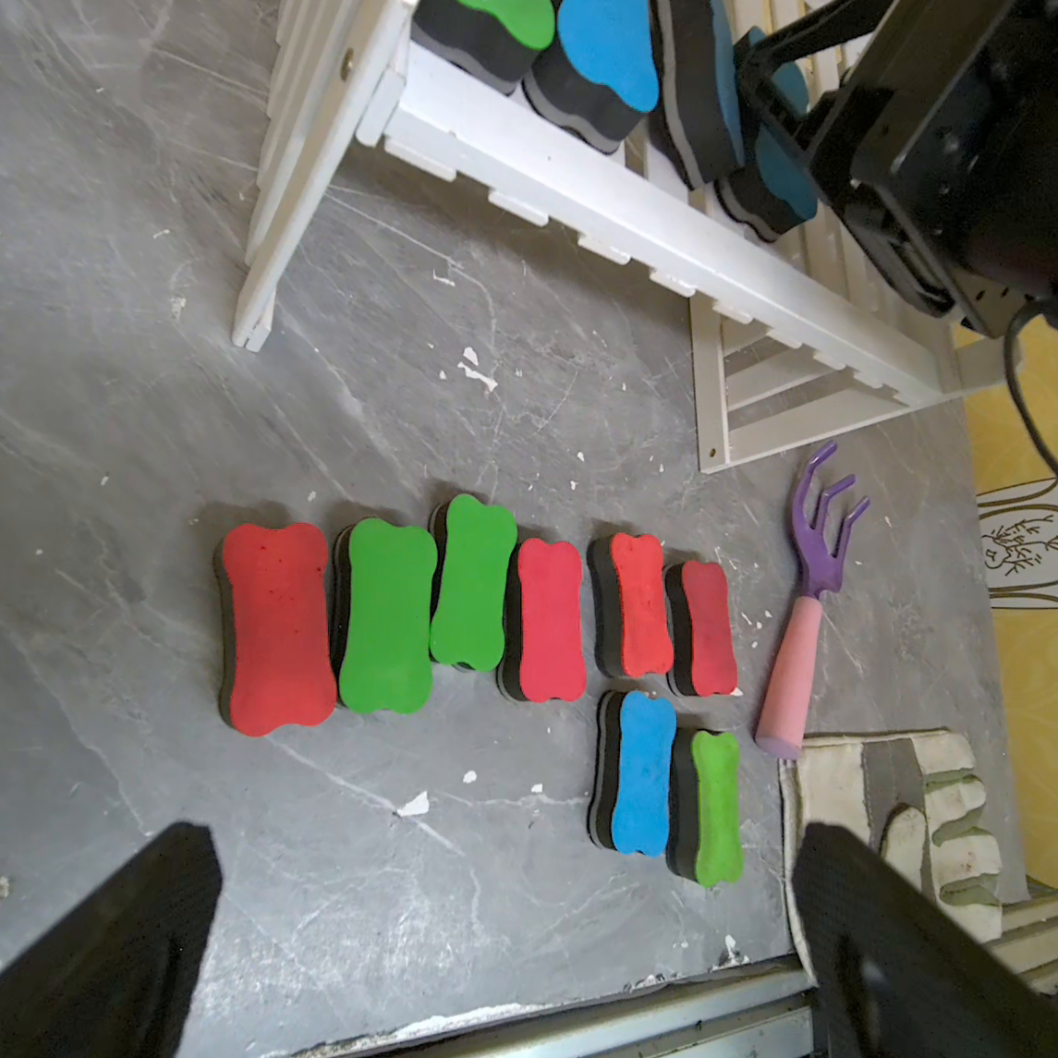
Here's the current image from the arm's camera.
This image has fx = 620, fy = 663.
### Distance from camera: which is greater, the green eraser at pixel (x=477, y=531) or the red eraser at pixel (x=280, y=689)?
the green eraser

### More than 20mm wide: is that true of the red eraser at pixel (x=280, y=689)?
yes

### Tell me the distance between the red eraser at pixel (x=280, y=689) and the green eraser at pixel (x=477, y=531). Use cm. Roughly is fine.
~11cm

